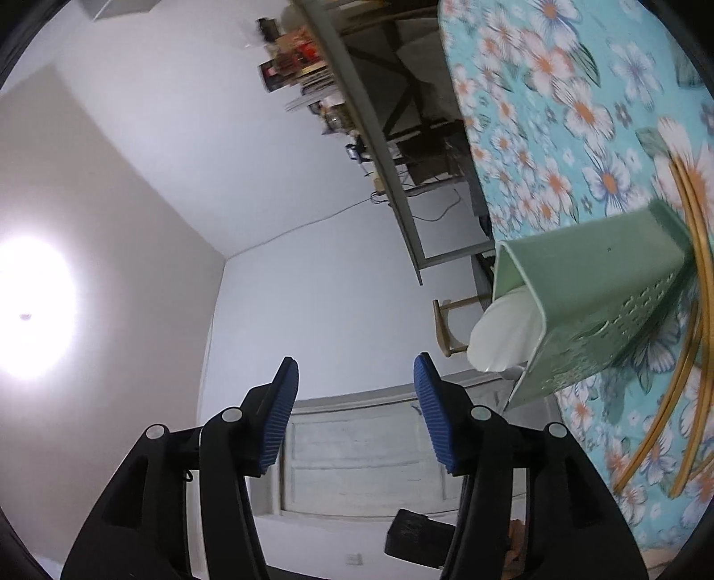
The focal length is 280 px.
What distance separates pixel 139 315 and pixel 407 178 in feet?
7.724

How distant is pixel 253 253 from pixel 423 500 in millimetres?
2713

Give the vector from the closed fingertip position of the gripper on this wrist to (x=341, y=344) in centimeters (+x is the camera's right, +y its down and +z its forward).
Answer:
(-8.3, 29.4, 167.9)

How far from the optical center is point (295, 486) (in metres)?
1.609

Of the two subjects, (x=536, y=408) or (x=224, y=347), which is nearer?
(x=536, y=408)

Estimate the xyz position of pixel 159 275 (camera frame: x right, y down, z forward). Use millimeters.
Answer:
(-1802, -185, 2096)

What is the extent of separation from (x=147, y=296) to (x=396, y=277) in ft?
6.937

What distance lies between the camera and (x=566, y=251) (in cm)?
10.7

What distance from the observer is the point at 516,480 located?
1135 millimetres

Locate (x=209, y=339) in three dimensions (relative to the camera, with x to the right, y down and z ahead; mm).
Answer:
(-1424, 439, 2433)

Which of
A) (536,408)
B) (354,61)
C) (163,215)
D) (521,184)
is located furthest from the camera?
(163,215)

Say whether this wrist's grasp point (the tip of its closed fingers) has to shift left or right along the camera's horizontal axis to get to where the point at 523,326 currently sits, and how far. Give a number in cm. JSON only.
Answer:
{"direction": "right", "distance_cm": 9.7}

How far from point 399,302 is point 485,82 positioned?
1.564 meters

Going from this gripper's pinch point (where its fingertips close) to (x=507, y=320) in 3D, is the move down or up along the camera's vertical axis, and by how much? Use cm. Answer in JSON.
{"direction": "up", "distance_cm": 2.1}

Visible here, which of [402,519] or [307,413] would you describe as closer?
[402,519]

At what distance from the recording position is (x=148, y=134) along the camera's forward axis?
153.8 centimetres

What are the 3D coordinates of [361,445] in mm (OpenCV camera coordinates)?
(55, 1003, 1637)

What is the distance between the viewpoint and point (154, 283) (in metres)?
2.019

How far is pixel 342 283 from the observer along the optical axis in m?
2.069

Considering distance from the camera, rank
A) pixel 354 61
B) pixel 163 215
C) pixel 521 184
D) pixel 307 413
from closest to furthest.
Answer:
pixel 521 184, pixel 354 61, pixel 307 413, pixel 163 215

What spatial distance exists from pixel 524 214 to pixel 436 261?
0.831m

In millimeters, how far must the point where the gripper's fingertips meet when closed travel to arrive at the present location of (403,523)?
264

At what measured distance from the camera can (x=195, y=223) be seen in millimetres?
2475

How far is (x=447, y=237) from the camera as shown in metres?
1.875

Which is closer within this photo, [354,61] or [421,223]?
[354,61]

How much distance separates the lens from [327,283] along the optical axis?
7.019 feet

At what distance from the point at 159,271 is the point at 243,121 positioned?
1533mm
